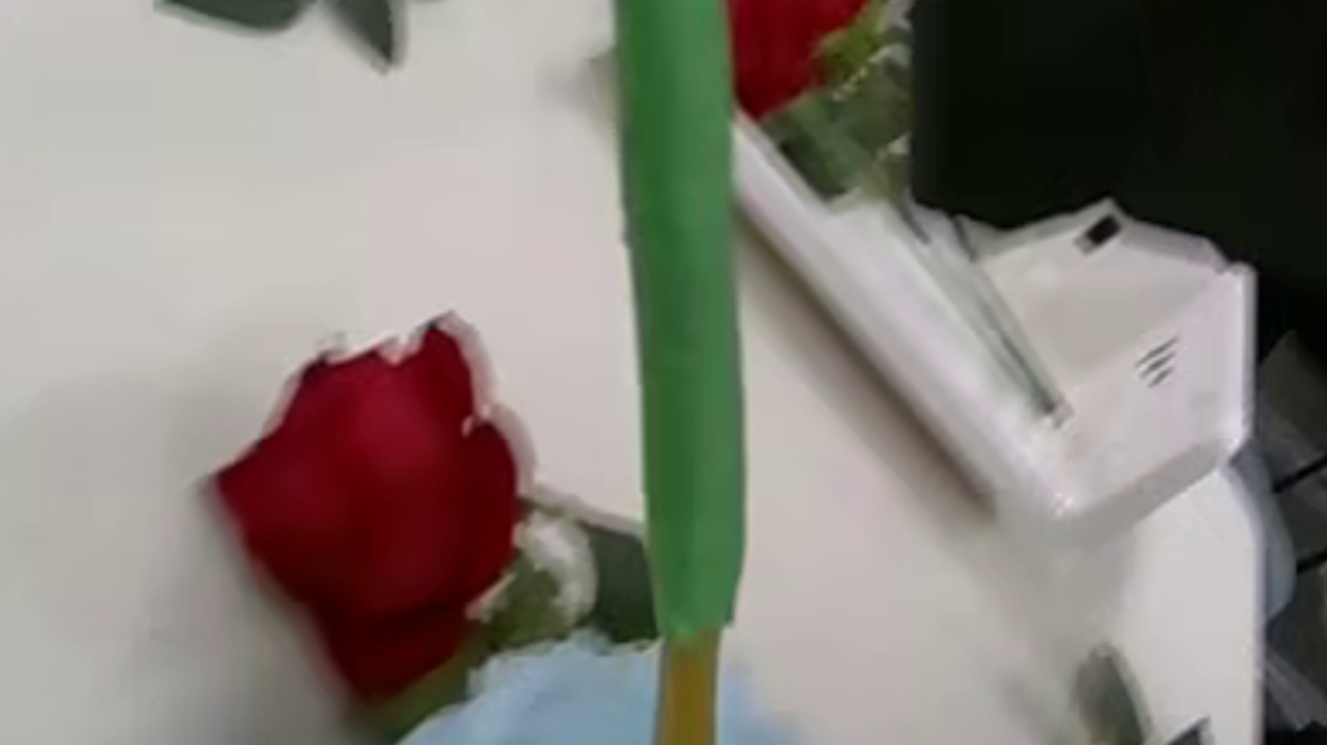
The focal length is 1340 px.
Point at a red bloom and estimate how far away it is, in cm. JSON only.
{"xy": [386, 501], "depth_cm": 32.3}
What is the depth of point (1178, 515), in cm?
85.2
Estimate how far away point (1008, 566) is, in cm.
64.8
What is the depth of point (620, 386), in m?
0.514
